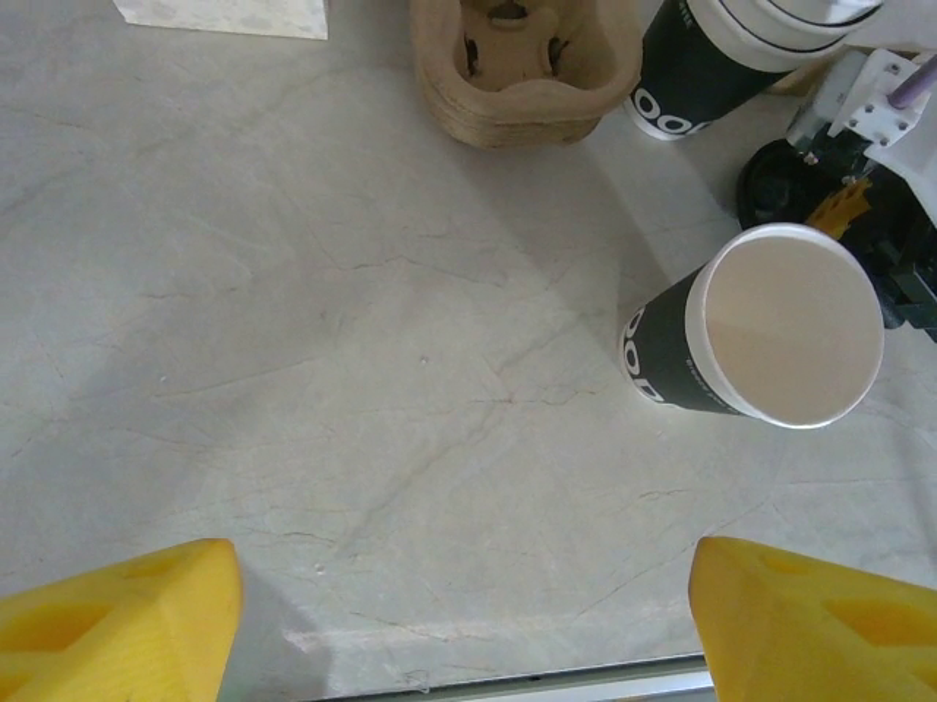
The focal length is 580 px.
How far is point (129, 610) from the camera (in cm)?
6.8
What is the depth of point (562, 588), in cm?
32.2
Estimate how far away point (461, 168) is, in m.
0.342
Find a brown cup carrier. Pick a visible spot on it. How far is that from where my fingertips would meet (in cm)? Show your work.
Where the fingertips would meet: pixel (465, 570), depth: about 9.3 cm
Brown cup carrier: pixel (580, 51), depth: about 29.6 cm
Ahead = object depth - fingertip depth = 29.6 - 9.3 = 20.3 cm
Right of the fingertips: about 6.2 cm
Down from the fingertips: about -19.1 cm
Total distance = sqrt(ahead^2 + right^2 + down^2) = sqrt(20.3^2 + 6.2^2 + (-19.1)^2) = 28.6 cm
